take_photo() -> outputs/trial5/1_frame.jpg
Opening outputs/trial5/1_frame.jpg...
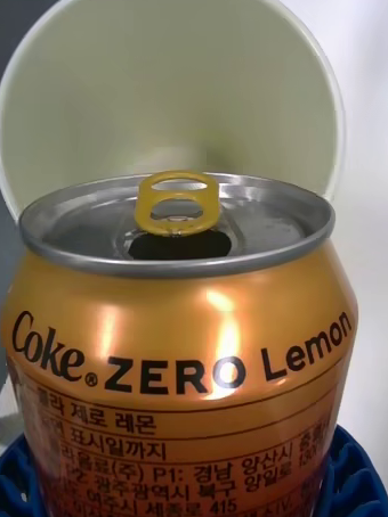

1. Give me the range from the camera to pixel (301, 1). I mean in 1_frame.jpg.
52.4 cm.
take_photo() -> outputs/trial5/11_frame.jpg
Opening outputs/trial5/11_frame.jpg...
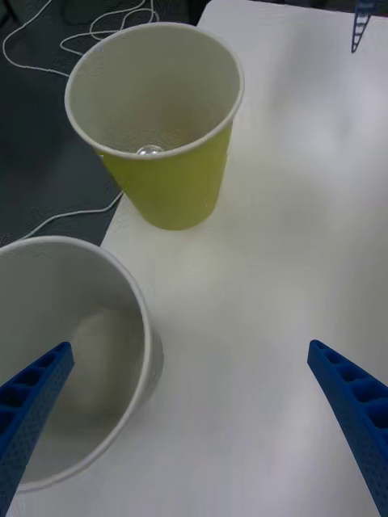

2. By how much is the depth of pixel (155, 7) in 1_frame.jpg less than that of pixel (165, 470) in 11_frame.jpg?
13.5 cm.
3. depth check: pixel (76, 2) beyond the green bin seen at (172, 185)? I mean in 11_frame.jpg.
Yes.
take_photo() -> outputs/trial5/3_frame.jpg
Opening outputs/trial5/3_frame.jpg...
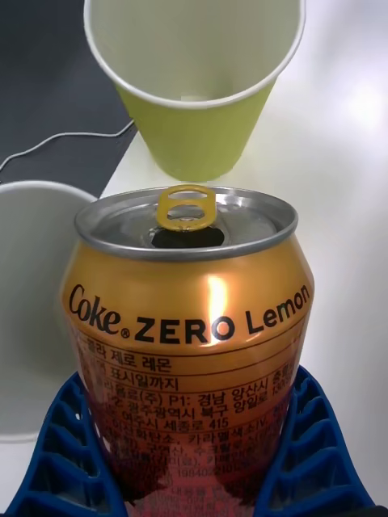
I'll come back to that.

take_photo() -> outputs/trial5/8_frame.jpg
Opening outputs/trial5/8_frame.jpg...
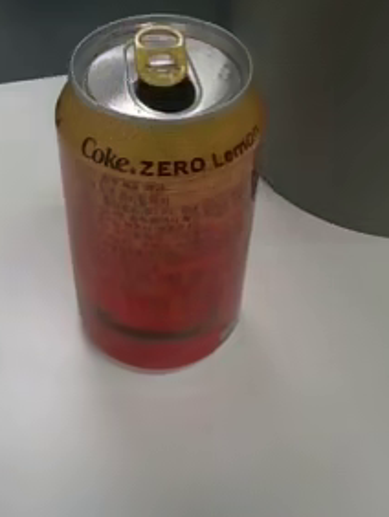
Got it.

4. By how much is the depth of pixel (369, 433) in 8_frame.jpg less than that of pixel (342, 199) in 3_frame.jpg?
23.3 cm.
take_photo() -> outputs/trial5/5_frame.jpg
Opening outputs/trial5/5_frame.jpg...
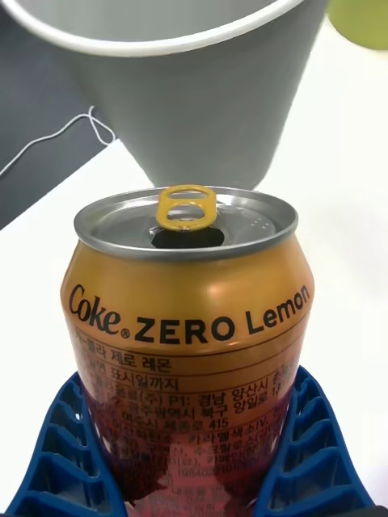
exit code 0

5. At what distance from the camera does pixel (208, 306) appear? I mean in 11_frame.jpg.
50.8 cm.
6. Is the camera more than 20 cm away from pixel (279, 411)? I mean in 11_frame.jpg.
Yes.
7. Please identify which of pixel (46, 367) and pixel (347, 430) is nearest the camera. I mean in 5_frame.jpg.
Pixel (347, 430).
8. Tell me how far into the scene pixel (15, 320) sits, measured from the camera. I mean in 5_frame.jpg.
35.8 cm.
